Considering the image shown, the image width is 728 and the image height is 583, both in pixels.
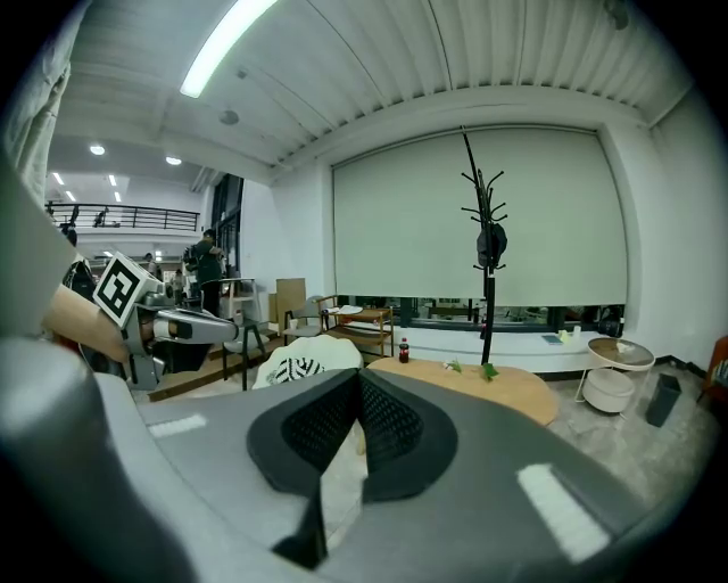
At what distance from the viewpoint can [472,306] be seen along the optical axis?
201.1cm

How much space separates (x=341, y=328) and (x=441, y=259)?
125.7cm

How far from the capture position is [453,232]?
150.5 centimetres

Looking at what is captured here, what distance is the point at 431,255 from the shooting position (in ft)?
5.34

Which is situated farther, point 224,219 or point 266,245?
point 224,219

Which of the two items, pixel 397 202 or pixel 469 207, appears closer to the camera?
pixel 469 207

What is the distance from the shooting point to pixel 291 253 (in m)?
2.32

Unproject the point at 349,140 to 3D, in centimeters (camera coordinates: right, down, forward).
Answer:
(-10.9, -169.8, 168.8)

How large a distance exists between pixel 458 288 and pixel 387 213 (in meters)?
1.09

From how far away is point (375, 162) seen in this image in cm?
182.0

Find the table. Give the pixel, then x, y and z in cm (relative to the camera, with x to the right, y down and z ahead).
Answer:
(501, 385), at (69.1, 49.1, 63.0)

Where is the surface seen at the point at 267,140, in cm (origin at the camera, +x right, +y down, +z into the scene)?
(-120.2, -190.0, 172.2)

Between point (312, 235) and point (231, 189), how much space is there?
14.645 feet

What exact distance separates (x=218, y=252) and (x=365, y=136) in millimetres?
2661

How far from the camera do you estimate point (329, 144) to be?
1767 millimetres

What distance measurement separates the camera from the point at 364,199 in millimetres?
1938

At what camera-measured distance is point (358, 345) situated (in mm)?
1772

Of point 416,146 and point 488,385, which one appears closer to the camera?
point 488,385
